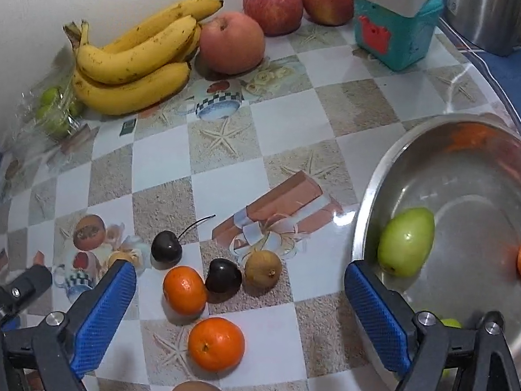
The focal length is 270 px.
I'm trying to tell which is farther from the camera, the green pear-shaped fruit seen at (406,242) or the teal box. -> The teal box
Could you tell me whether the small brown fruit seen at (263,269) would fit into a gap 1.1 centimetres wide? -> No
For this image, determine the depth of the small brown fruit seen at (263,269). -> 18 centimetres
